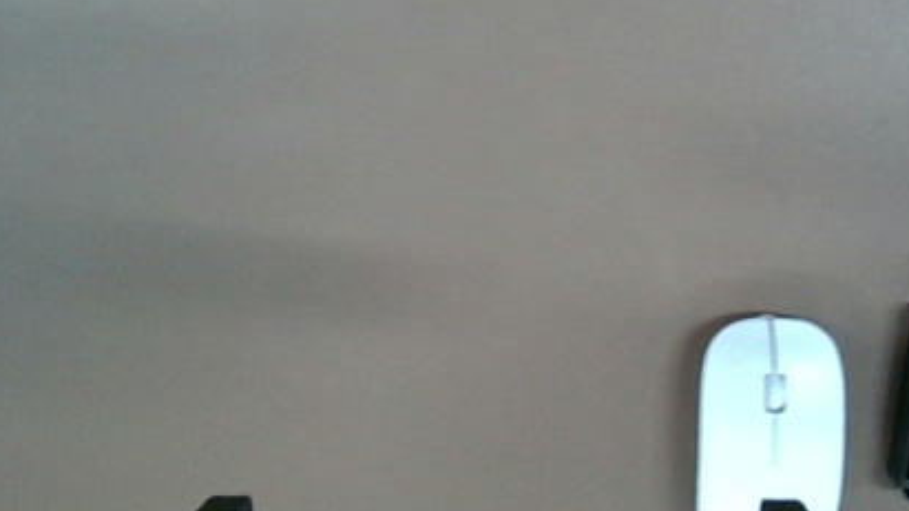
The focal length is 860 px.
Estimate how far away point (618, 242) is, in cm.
34.4
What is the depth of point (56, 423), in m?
0.36
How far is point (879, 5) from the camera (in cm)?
32.4
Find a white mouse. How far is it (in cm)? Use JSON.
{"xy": [770, 372], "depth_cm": 33.4}
